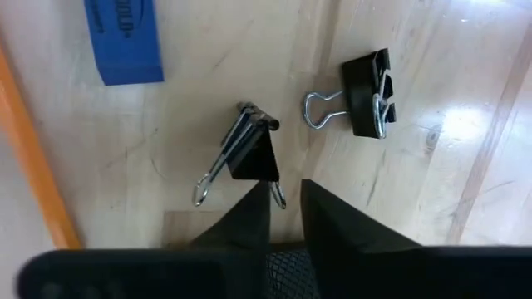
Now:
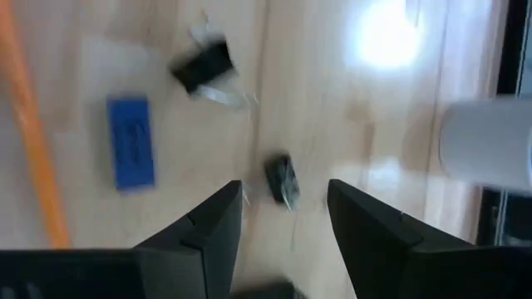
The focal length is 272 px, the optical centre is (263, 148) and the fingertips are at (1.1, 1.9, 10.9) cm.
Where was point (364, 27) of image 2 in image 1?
out of view
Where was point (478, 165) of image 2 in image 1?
out of view
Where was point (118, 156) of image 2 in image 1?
[96, 20]
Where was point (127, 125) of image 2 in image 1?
out of view
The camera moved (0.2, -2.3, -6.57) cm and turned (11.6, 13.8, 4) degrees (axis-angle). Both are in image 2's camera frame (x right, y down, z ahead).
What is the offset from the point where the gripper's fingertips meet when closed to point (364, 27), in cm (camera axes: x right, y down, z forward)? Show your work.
Match in image 1: out of view, so can't triangulate
Depth by eye ≈ 22.7 cm
Right of the camera = (x − centre x) × depth / focal length = (364 − 263) × 22.7 / 272 = 8.4 cm
Down from the camera = (y − centre y) × depth / focal length = (27 − 148) × 22.7 / 272 = -10.1 cm
From the fingertips = (right, down, depth) − fingertips = (8.4, -10.1, 22.7) − (1.1, 1.9, 10.9) = (7.3, -12.0, 11.8) cm
Between the fingers? no
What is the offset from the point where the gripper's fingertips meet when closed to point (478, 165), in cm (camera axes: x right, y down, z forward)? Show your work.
Match in image 1: out of view, so can't triangulate
Depth by eye ≈ 26.7 cm
Right of the camera ≈ 21.4 cm
Down from the camera ≈ 1.7 cm
From the fingertips = (right, down, depth) − fingertips = (21.4, 1.7, 26.7) − (1.1, 1.9, 10.9) = (20.3, -0.2, 15.8) cm
Between the fingers? no
